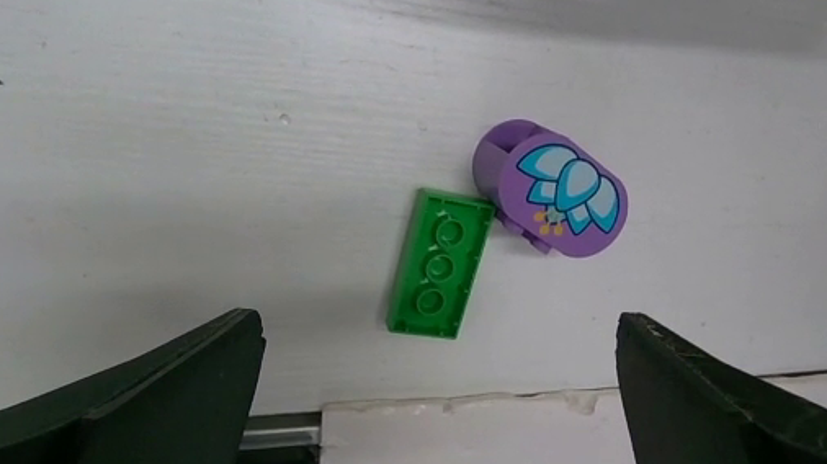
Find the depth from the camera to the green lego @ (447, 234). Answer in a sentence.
Along the camera's viewing axis, the green lego @ (447, 234) is 27.6 cm out.
